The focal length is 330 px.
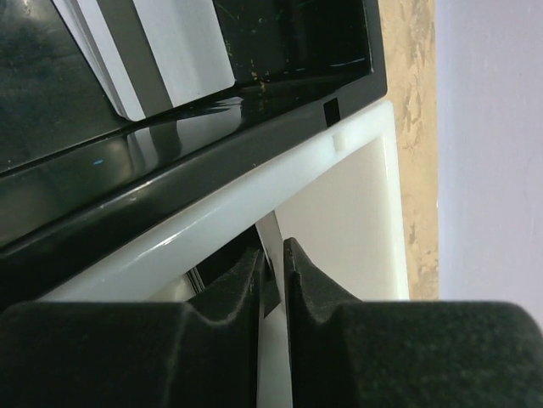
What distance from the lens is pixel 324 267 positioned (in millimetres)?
168

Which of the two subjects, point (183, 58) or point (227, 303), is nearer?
point (227, 303)

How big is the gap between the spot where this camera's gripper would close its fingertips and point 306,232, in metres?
0.022

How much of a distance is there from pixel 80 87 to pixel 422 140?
1.007 ft

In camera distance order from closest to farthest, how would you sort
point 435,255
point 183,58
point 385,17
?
point 183,58 → point 385,17 → point 435,255

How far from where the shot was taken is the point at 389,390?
0.096ft

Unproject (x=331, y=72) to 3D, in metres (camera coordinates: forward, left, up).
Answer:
(0.118, -0.019, 0.048)

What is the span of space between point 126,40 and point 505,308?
133 millimetres

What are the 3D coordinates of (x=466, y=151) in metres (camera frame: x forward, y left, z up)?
(0.370, -0.212, 0.064)

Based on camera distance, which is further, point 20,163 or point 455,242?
point 455,242

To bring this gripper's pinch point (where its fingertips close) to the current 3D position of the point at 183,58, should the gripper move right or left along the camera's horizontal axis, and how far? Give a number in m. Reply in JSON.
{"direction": "left", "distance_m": 0.036}

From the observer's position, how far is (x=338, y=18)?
10.9 centimetres

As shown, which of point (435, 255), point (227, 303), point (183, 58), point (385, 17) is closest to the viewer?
point (227, 303)

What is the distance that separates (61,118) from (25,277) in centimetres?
8.1

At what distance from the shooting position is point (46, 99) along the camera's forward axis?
10.7 centimetres

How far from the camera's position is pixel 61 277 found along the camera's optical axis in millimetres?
54

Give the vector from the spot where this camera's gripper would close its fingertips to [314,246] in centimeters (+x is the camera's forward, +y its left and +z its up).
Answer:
(1.6, -2.0, -0.3)

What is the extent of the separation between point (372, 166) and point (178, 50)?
0.290ft

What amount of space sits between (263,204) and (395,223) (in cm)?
7.5

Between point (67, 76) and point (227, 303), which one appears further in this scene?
point (67, 76)

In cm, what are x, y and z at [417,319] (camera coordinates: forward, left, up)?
(3.3, -1.4, -1.1)

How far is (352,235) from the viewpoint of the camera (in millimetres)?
146

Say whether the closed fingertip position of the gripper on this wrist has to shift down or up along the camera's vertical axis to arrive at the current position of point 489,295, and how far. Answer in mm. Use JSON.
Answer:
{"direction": "down", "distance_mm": 95}

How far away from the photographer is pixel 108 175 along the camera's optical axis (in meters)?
0.073

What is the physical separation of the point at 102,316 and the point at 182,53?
124mm

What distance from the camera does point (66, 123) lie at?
4.41 inches

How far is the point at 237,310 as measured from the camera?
2.76 inches
